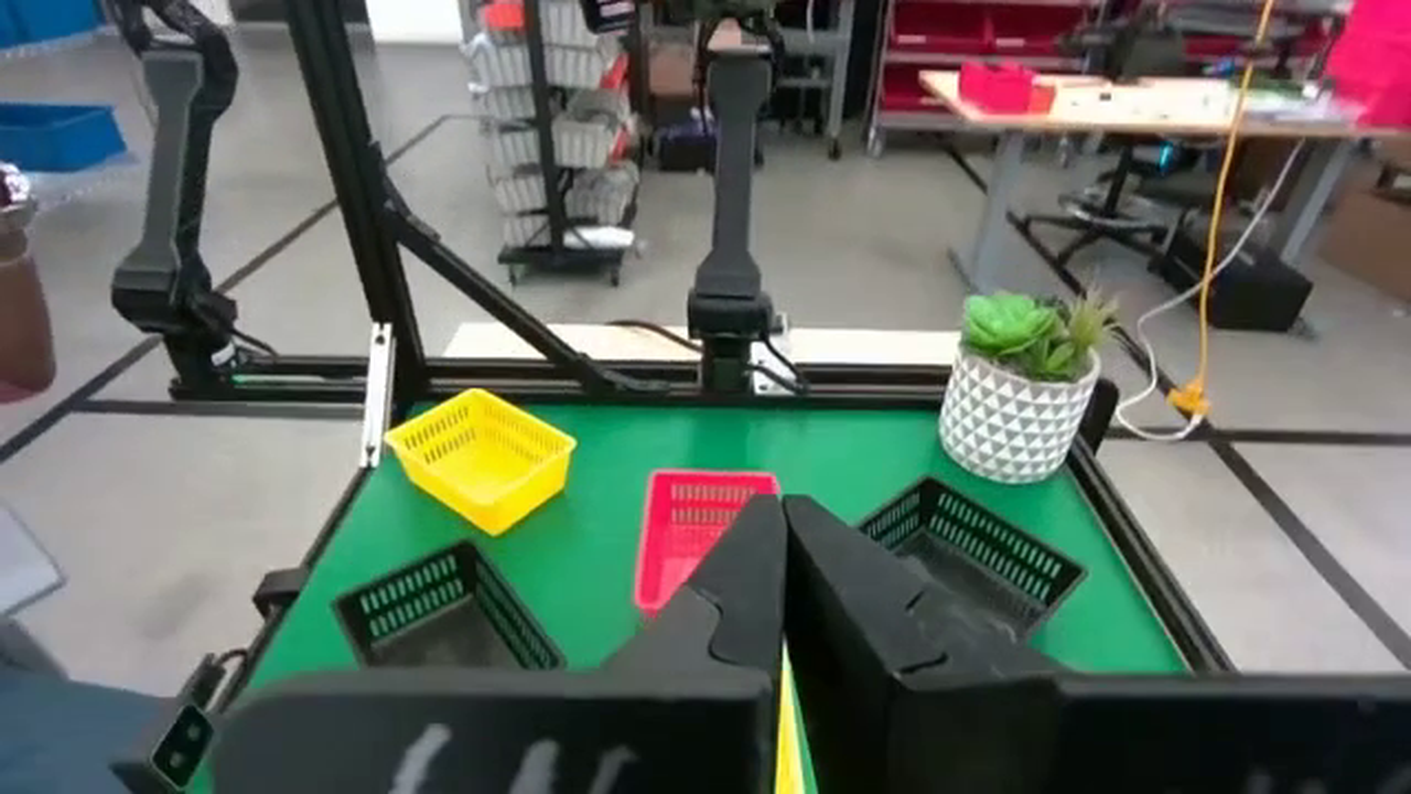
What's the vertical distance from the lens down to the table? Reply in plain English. The camera is 477 mm above the table.
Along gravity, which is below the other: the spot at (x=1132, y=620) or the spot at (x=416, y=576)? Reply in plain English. The one that's lower is the spot at (x=1132, y=620).
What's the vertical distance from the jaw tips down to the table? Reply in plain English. The fingertips are 397 mm off the table.
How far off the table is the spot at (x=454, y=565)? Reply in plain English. The spot at (x=454, y=565) is 36 mm above the table.
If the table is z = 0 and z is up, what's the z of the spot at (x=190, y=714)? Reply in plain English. Relative to the table, the height of the spot at (x=190, y=714) is 37 mm.
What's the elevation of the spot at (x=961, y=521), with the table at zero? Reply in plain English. The spot at (x=961, y=521) is 28 mm above the table.
